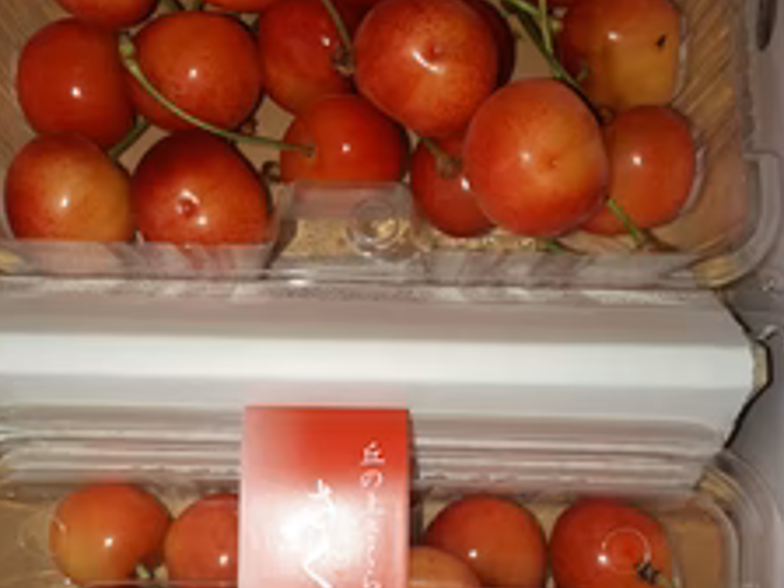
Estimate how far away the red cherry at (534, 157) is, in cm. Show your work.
Endpoints: (534, 78), (535, 237)
Physical size ≈ 3.0 cm
Size in pixels = sqrt((535 - 534)^2 + (237 - 78)^2) = 159 px
Focal length ≈ 1090 px
Depth = focal length * physical size / size in pixels = 1090 * 3.0 / 159 = 20.6 cm
